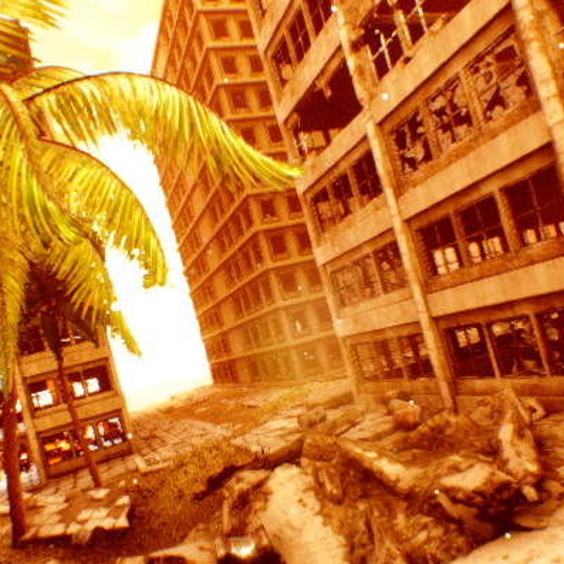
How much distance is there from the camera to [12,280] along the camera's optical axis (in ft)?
18.0

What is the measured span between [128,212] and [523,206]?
65.9 feet

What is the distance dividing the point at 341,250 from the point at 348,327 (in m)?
2.95

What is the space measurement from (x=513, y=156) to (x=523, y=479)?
306 inches

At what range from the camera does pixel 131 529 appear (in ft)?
38.9

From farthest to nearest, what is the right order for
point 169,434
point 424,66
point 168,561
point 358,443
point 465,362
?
point 169,434 → point 465,362 → point 424,66 → point 358,443 → point 168,561

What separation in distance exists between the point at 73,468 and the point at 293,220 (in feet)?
79.6

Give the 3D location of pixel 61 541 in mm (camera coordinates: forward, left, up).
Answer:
(11300, 6186, -7324)

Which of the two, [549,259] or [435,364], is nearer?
[549,259]

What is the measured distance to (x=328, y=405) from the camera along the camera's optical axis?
18.5 m

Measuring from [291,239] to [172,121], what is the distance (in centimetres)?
3194

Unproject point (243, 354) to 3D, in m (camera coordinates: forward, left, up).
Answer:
(43.91, 3.91, -7.30)

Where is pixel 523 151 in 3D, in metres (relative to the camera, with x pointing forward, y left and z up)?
(10.97, -5.07, 2.68)

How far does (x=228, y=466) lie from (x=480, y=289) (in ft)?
26.2

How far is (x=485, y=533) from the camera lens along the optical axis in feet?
17.9

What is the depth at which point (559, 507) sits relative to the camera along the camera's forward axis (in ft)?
17.8

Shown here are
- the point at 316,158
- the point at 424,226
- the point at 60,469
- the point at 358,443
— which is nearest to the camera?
the point at 358,443

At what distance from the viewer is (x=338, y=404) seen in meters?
19.2

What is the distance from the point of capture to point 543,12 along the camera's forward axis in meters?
10.4

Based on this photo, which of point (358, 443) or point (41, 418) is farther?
point (41, 418)

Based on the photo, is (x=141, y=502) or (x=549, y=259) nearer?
(x=549, y=259)

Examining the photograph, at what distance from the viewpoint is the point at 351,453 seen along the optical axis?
7.50 metres

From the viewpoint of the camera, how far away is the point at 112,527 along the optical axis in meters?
11.4
